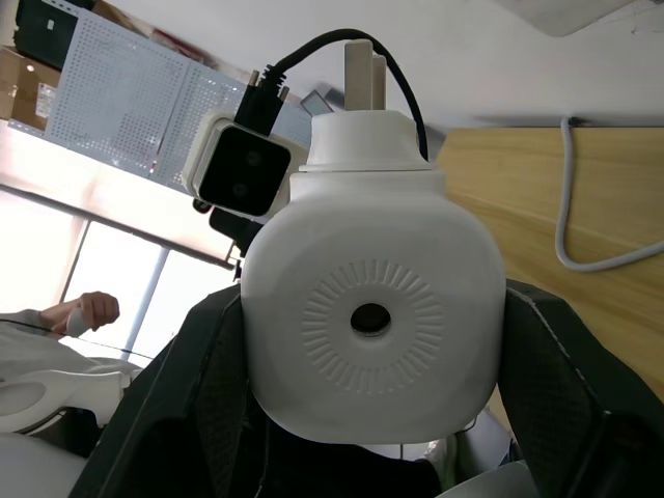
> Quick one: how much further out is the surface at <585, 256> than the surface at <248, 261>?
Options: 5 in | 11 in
11 in
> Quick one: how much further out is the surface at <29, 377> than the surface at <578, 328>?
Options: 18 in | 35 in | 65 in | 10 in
10 in
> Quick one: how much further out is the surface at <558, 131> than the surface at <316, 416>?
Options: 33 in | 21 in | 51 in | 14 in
14 in
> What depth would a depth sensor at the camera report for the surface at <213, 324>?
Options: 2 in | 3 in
3 in
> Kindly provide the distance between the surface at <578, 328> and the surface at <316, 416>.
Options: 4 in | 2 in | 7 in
2 in
